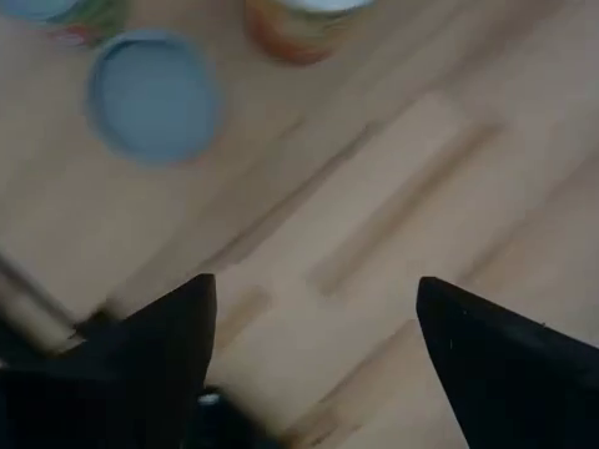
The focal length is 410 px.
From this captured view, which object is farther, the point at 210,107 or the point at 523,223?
the point at 523,223

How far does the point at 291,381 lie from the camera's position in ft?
1.108

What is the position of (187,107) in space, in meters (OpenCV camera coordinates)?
(-0.057, -0.059, 0.203)

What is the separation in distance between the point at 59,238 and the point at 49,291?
36mm

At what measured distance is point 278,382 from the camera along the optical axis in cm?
33.6

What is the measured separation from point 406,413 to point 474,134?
24.6 cm

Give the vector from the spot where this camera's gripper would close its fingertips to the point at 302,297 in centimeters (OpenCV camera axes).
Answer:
(-0.5, 3.9, 21.8)

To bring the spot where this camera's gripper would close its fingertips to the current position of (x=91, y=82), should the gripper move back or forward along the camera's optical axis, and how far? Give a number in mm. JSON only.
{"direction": "forward", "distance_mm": 85}

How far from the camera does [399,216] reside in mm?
328

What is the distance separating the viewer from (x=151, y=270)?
30.8 cm

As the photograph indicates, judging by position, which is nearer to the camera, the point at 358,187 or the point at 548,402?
the point at 548,402

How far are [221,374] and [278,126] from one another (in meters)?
0.205

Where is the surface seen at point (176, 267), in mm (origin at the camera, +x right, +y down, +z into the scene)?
(-95, 33, 310)

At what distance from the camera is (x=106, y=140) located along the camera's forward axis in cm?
19.7

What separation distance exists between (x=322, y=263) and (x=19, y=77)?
0.239m

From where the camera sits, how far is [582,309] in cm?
36.4

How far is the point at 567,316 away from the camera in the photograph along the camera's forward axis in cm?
36.3

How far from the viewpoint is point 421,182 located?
1.071 ft

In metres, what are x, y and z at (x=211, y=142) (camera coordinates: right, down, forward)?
(-0.056, -0.052, 0.257)

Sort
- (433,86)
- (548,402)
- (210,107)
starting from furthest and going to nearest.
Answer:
1. (433,86)
2. (210,107)
3. (548,402)

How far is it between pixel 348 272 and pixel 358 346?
0.065 m

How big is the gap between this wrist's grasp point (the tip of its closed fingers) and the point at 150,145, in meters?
0.139

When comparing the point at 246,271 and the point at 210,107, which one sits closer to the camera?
the point at 210,107

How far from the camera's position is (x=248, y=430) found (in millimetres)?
320

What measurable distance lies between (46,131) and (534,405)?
0.907 ft

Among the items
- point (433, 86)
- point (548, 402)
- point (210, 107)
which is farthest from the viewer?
point (433, 86)

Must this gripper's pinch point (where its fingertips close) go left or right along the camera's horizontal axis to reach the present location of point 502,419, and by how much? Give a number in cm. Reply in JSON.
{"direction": "right", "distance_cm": 3.0}
